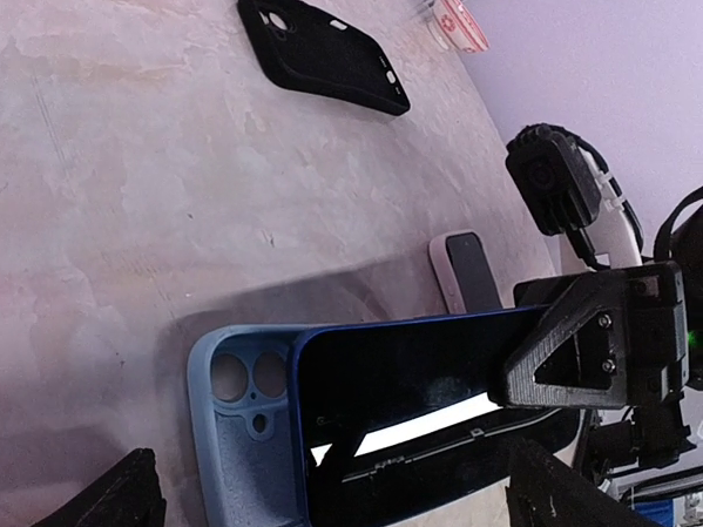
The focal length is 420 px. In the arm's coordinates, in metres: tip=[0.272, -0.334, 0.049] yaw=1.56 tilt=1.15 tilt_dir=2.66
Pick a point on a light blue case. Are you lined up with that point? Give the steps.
Light blue case: at (248, 478)
Spot straight below the gripper: (242, 472)
Offset right in the image ≈ 0.002 m
Offset up in the image ≈ -0.002 m
Image right, in the arm's axes = (cos(yaw), sin(yaw)) = (cos(1.56), sin(1.56)) = (0.011, 1.000)
Image up, in the arm's axes = (-sin(yaw), cos(yaw)) = (-1.000, 0.011)
Move = offset right × image right + offset up × image up = 0.002 × (0.011, 1.000) + (-0.002) × (-1.000, 0.011) = (0.002, 0.002) m
Goal = tip + move = (0.272, -0.334) + (0.002, 0.002) = (0.274, -0.332) m
Distance to move = √(0.002² + 0.002²) = 0.003 m
Lined up (within 0.02 m)? 0.003 < 0.02, so yes
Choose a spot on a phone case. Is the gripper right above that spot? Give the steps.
Phone case: at (312, 53)
Spot straight below the gripper: (242, 472)
Offset right in the image ≈ 0.020 m
Offset up in the image ≈ 0.228 m
Image right, in the arm's axes = (cos(yaw), sin(yaw)) = (cos(1.56), sin(1.56)) = (0.011, 1.000)
Image up, in the arm's axes = (-sin(yaw), cos(yaw)) = (-1.000, 0.011)
Move = offset right × image right + offset up × image up = 0.020 × (0.011, 1.000) + 0.228 × (-1.000, 0.011) = (-0.228, 0.023) m
Goal = tip + move = (0.272, -0.334) + (-0.228, 0.023) = (0.044, -0.311) m
Distance to move = √((-0.228)² + 0.023²) = 0.229 m
Lined up (within 0.02 m)? 0.229 ≥ 0.02, so no
